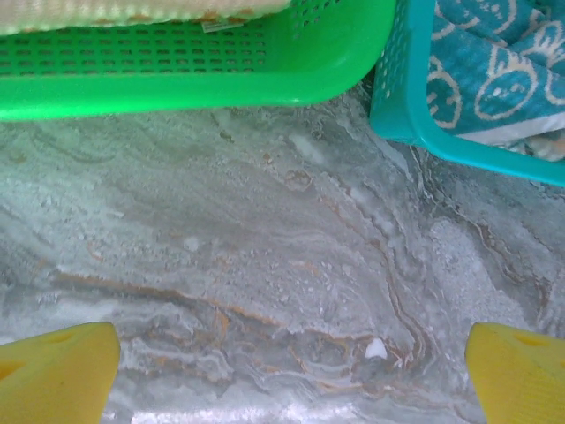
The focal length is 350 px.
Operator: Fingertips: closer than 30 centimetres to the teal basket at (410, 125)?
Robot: Yes
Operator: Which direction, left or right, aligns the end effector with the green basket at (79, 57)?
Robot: Left
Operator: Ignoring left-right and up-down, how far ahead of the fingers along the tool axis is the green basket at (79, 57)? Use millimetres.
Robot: 171 millimetres
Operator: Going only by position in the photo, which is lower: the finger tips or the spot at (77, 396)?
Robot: The spot at (77, 396)
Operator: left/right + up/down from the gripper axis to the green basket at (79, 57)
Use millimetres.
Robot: 137 millimetres left, then 66 millimetres up
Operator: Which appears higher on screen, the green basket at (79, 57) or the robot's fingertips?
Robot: The green basket at (79, 57)
